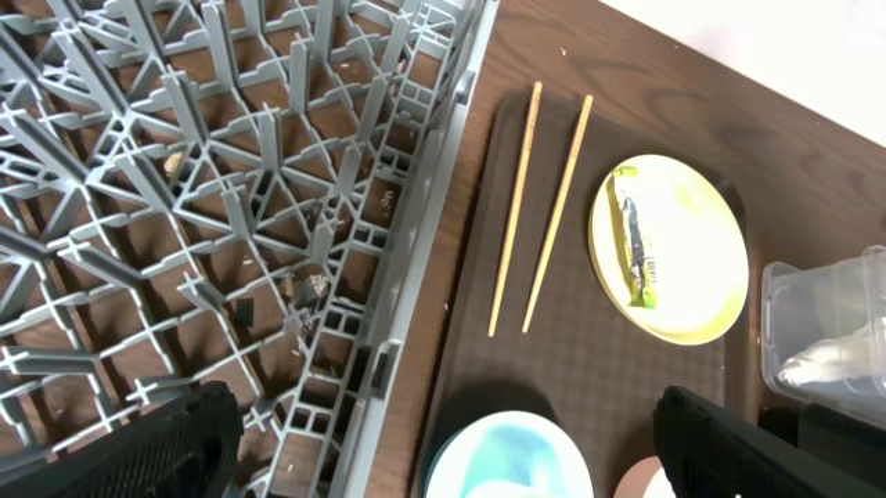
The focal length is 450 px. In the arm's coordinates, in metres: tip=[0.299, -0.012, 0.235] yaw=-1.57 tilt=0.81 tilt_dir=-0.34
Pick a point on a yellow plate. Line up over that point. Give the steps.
Yellow plate: pixel (699, 251)
Where the gripper would land: (328, 392)
Offset right in the image: about 0.353 m
Offset up in the image: about 0.140 m
Image right, in the arm's axes = (cos(yaw), sin(yaw)) = (cos(-1.57), sin(-1.57)) = (0.001, -1.000)
Image up, in the arm's axes = (-sin(yaw), cos(yaw)) = (1.000, 0.001)
Move = offset right * image right + offset up * image up = 0.353 * (0.001, -1.000) + 0.140 * (1.000, 0.001) = (0.140, -0.353) m
New position = tip + move = (0.299, -0.012) + (0.140, -0.353) = (0.439, -0.365) m
Length of the move = sqrt(0.140^2 + (-0.353)^2) = 0.380 m
Lined up already (within 0.02 m)? 0.380 >= 0.02, so no
